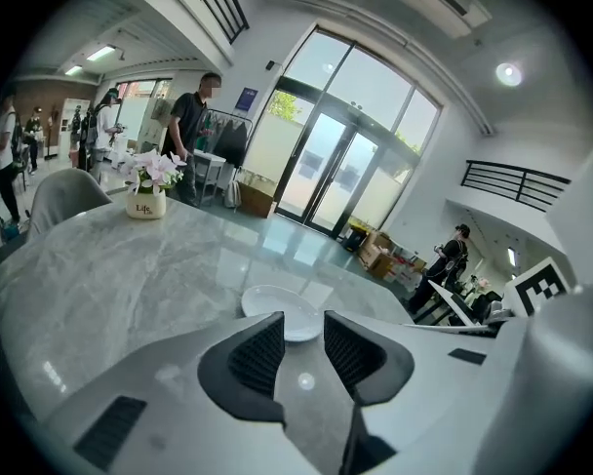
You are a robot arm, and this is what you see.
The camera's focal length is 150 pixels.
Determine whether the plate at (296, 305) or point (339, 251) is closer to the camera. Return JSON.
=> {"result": "plate at (296, 305)"}
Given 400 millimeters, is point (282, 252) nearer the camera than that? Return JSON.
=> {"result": false}
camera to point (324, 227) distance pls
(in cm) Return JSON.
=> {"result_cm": 336.6}
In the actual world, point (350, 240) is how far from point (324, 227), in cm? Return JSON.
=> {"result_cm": 66.6}
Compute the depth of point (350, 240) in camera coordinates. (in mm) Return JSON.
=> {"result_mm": 3151}
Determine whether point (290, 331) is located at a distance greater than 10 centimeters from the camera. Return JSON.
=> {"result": true}
